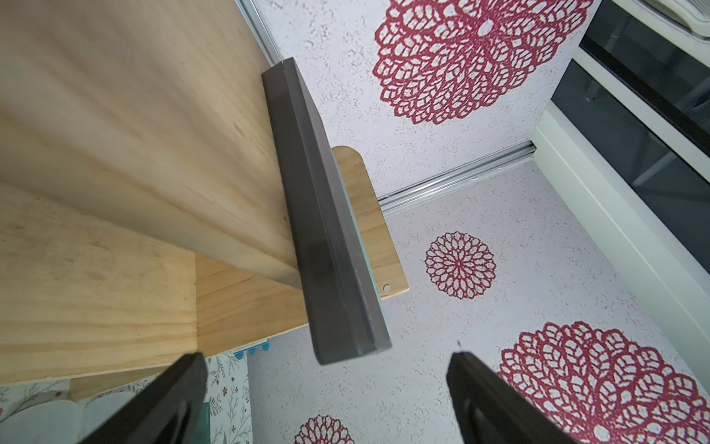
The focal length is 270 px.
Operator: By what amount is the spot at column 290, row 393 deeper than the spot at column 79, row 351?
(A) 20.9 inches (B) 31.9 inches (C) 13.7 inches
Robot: (A)
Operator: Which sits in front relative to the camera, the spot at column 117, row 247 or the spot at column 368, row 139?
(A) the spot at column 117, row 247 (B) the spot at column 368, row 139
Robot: (A)
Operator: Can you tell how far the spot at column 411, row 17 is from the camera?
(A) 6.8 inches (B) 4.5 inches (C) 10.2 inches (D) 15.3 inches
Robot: (D)
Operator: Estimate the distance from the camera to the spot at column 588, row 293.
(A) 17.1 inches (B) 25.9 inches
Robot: (B)
